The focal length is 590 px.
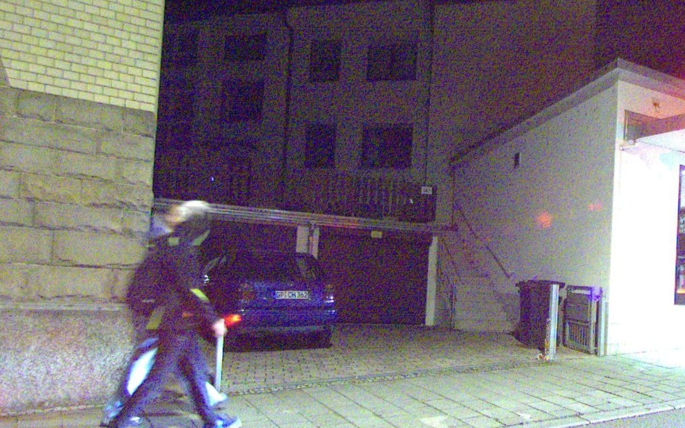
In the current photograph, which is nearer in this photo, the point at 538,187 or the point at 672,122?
the point at 672,122

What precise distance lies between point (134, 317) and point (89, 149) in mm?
2195

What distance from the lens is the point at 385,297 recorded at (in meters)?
13.4

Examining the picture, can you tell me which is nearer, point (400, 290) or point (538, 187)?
point (538, 187)

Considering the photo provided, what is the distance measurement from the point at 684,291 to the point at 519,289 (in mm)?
2685

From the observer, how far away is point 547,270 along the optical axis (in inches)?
407

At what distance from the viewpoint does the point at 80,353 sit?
5.60 meters

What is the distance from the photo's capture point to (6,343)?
5.39 m

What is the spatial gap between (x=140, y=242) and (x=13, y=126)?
2.06m

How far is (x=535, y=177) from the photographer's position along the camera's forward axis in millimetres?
11172

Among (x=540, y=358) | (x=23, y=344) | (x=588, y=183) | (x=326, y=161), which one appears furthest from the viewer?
(x=326, y=161)

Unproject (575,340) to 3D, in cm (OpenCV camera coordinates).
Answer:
(365, 190, 880)

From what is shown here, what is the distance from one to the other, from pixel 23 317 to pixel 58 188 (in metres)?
1.12

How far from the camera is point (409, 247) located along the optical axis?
13.6 m

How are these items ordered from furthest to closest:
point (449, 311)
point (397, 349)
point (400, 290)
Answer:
point (400, 290) → point (449, 311) → point (397, 349)

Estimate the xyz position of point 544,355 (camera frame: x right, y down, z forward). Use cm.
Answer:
(281, 188, 783)

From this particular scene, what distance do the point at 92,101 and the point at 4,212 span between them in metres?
1.20

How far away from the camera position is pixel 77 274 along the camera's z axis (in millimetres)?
5656

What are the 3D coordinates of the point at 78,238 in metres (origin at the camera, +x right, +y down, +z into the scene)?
(-2.36, 0.23, 5.68)

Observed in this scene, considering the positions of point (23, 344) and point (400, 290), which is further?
point (400, 290)

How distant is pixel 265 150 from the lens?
19724 millimetres

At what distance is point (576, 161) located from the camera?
9584 mm

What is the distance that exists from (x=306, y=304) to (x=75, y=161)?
3.68 meters
